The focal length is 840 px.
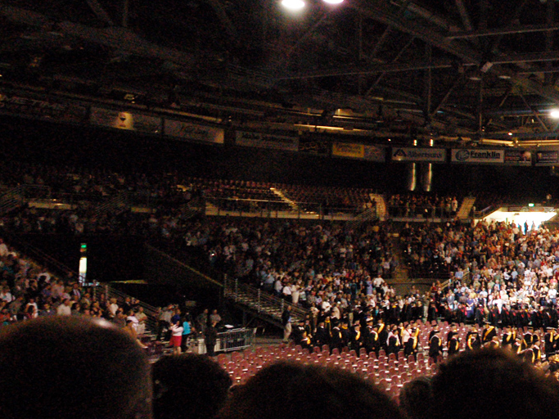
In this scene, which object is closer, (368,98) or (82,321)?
(82,321)

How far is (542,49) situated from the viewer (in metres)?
10.7

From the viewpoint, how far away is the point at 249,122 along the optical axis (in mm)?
25803

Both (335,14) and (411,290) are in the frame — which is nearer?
(335,14)

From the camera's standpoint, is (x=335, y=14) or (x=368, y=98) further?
(x=368, y=98)

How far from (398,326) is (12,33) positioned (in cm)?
942

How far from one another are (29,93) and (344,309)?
875cm

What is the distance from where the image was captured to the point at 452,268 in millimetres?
25842

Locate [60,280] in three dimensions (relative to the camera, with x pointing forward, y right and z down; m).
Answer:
(22.03, -4.25, 1.57)

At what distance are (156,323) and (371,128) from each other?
6.22 m

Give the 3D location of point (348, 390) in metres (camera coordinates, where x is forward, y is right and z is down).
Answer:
(0.97, 0.08, 0.20)

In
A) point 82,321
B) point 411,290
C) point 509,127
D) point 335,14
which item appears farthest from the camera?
point 411,290

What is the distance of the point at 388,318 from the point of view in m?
20.7

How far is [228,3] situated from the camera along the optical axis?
970 cm

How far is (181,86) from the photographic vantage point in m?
17.0

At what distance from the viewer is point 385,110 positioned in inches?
594

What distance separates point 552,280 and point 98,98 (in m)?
12.3

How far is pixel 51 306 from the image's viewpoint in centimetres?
1809

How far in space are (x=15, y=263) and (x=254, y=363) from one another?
6131 millimetres

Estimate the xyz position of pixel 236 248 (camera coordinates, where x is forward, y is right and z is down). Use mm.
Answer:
(24345, -819, 1019)

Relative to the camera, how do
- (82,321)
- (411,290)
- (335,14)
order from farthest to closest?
1. (411,290)
2. (335,14)
3. (82,321)

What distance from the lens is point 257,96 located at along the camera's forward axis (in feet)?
56.9

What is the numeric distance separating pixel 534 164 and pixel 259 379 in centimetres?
2750
